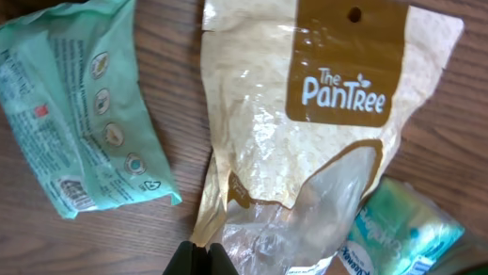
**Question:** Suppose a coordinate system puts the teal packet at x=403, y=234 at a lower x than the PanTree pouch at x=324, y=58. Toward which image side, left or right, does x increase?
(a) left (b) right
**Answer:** a

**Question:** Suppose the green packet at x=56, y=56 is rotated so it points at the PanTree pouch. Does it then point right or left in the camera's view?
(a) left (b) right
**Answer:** b

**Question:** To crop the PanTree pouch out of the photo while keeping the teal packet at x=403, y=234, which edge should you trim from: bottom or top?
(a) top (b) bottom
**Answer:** a

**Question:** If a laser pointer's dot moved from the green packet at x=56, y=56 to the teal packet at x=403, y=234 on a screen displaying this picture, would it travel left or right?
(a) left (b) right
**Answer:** b

